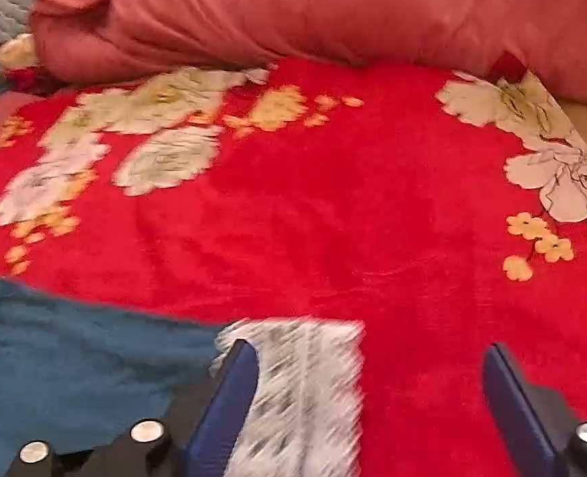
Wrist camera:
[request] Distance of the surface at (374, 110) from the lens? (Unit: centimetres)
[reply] 37.7
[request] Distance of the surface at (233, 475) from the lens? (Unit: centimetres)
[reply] 15.2
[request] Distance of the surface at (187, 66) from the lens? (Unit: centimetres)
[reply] 55.1
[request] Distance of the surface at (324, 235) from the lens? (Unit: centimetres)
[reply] 27.0
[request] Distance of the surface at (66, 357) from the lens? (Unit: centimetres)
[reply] 22.0
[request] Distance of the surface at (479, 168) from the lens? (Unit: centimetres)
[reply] 27.9
